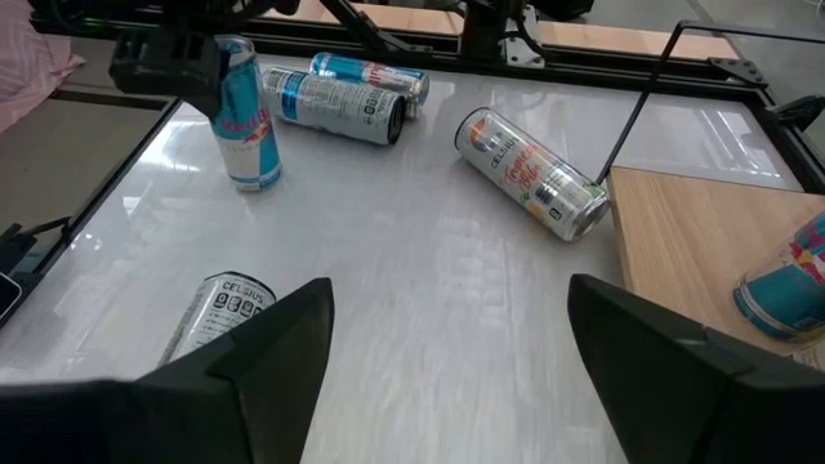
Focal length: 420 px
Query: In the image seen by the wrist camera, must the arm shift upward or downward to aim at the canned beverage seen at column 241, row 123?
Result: up
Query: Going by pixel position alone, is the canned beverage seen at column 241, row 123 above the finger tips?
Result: yes
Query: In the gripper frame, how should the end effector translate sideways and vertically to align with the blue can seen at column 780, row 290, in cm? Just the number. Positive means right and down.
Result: 22.8, 7.6
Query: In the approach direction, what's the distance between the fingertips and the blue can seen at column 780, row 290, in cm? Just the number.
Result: 14.1
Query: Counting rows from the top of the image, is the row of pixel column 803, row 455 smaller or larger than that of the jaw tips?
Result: larger
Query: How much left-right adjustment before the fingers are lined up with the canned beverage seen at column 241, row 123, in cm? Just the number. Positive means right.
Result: -15.5
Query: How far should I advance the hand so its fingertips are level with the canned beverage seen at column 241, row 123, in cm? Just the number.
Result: 26.8
